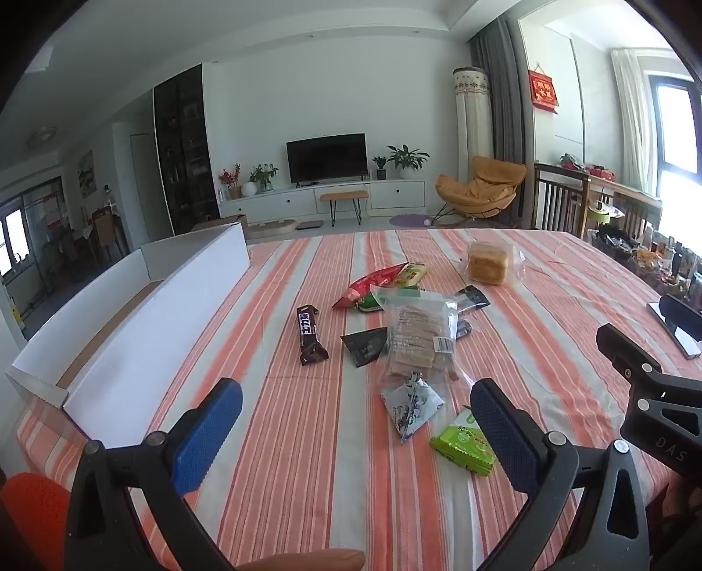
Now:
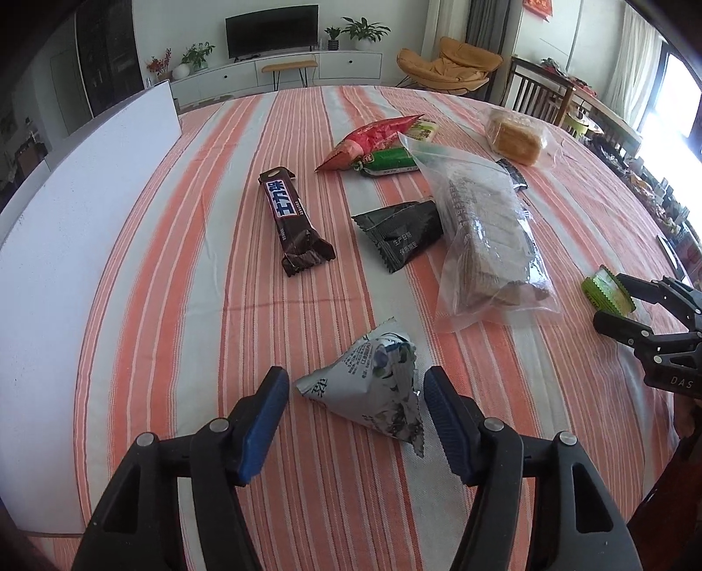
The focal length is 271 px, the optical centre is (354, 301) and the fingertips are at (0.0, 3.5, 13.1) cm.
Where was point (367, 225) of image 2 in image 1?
[348, 341]
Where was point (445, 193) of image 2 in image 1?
[391, 322]
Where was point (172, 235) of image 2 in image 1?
[242, 336]
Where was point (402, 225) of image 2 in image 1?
[368, 341]
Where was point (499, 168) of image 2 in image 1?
[445, 298]
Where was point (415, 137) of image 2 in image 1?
[402, 281]
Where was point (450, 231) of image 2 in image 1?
[389, 342]
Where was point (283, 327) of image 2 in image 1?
[294, 387]
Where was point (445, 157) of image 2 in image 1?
[399, 298]
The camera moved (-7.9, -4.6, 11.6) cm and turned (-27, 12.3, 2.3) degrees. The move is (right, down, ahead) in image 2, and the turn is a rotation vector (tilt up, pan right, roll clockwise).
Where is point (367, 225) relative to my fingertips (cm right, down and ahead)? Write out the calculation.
Match in image 1: (348, 341)
Lens distortion: small
With the camera's turn undone = (348, 341) rotated by (27, -12.3, -2.3) degrees = (285, 210)
Disparity in x = 285 - 367 = -82 px
Pixels from centre = 285 - 354 = -69 px
Depth = (focal length * move right - pixels from centre * move ahead) / disparity = (271 * (-7.9) - (-69) * 11.6) / (-82) = (-2140.9 - (-800.4)) / (-82) = -1340.5 / (-82) = 16.3 cm
Right of the camera = (x - centre x) * depth / focal length = (367 - 354) * 16.3 / 271 = 0.8 cm
Down from the camera = (y - centre y) * depth / focal length = (225 - 301) * 16.3 / 271 = -4.6 cm
From the fingertips = (right, down, depth) - fingertips = (0.8, -4.6, 16.3) - (0.0, 3.5, 13.1) = (0.8, -8.1, 3.2) cm
Between the fingers? no
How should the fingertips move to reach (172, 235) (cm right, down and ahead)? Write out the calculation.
Match in image 1: (242, 336)
Lens distortion: too large to triangulate
Depth: about 17.4 cm
Right of the camera: about -14.4 cm
Down from the camera: about -5.2 cm
From the fingertips = (right, down, depth) - fingertips = (-14.4, -5.2, 17.4) - (0.0, 3.5, 13.1) = (-14.4, -8.7, 4.3) cm
Between the fingers? no
